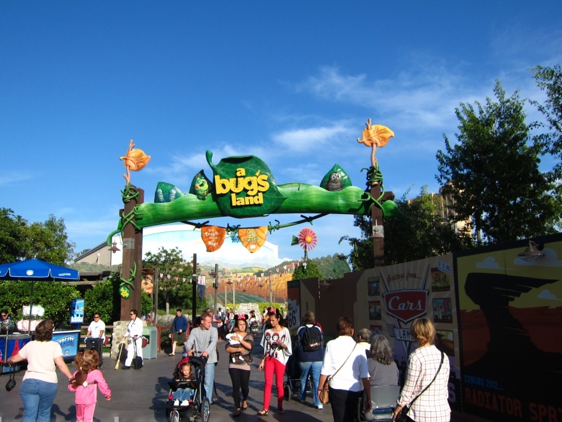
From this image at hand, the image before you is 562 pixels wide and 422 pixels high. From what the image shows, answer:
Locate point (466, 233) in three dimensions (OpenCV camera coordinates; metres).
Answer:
(6.67, 0.79, 18.31)

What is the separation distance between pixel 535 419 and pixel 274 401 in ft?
16.3

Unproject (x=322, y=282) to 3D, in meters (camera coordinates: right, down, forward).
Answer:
(1.17, 2.00, 14.35)

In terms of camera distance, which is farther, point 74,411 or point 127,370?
point 127,370

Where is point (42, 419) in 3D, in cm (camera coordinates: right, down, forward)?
(-285, 249, 604)

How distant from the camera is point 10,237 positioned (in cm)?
3636

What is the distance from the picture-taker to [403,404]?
435 centimetres

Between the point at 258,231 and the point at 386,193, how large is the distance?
4.70 m

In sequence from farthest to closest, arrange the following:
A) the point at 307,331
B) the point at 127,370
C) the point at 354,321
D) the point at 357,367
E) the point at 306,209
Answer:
the point at 306,209
the point at 127,370
the point at 354,321
the point at 307,331
the point at 357,367

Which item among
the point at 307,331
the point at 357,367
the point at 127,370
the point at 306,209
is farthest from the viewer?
the point at 306,209

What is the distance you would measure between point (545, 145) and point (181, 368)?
1277 centimetres

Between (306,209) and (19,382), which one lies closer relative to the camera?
(19,382)

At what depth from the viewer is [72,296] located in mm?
22541

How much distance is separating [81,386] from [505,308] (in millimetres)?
5653

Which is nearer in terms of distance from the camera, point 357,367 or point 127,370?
point 357,367

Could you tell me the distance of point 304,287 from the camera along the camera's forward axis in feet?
51.2

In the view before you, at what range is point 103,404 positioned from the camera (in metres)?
9.35

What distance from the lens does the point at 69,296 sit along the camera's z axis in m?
22.5

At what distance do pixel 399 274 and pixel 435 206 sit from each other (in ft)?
50.9

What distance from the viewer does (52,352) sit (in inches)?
238

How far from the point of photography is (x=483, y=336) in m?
7.45

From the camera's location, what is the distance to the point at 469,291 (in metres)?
7.83

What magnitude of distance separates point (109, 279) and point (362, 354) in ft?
66.4
